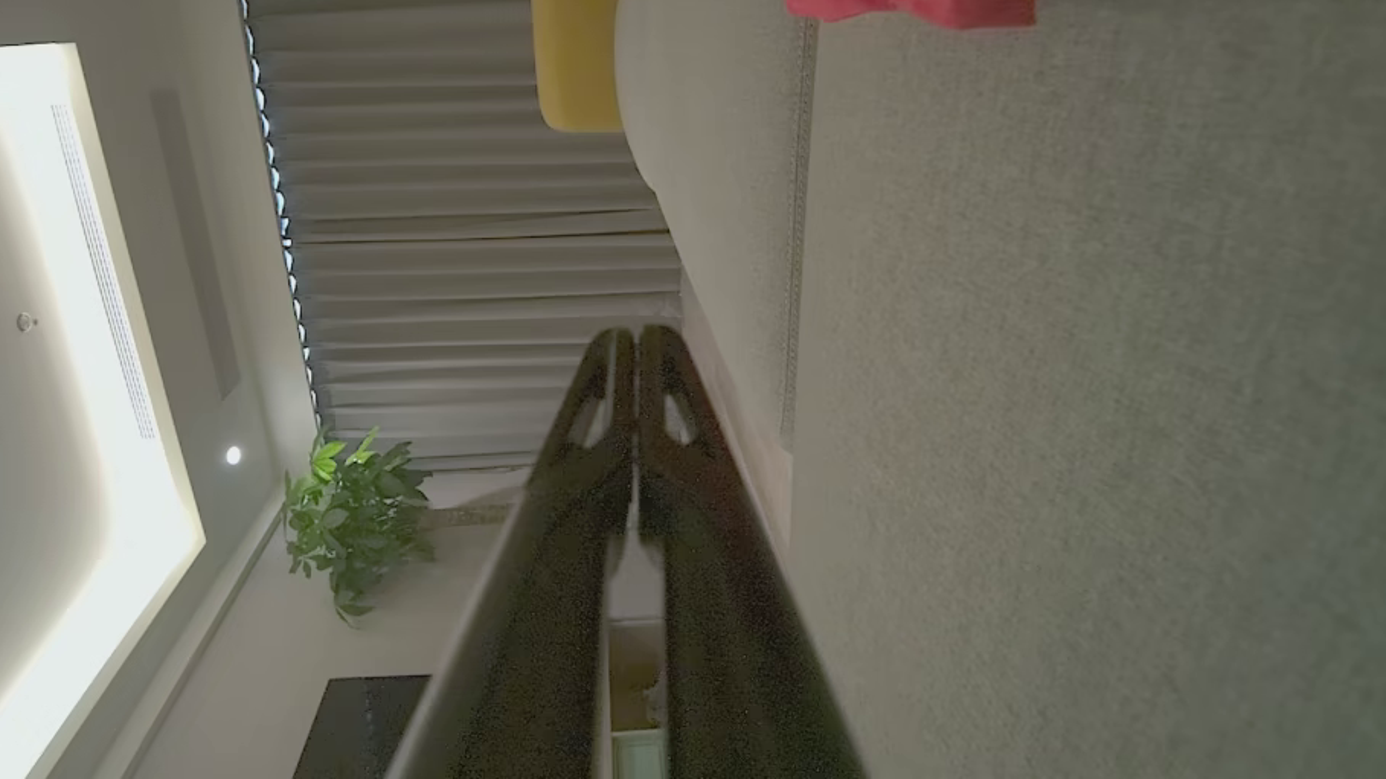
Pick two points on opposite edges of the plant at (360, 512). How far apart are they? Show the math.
Actual size ≈ 71.1 cm
Opposite edges: (290, 571), (414, 469)
Size in the image = sqrt((414 - 290)^2 + (571 - 469)^2) = 161 px
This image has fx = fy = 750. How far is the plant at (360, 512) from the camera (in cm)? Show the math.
Distance from the camera = focal length * actual size / size in the image = 750 * 71.1 / 161 = 331.2 cm
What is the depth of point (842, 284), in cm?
32.8
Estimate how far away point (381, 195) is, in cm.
369.8
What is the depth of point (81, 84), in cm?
269.3
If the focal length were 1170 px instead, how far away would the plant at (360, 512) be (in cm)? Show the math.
Distance from the camera = focal length * actual size / size in the image = 1170 * 71.1 / 161 = 516.7 cm
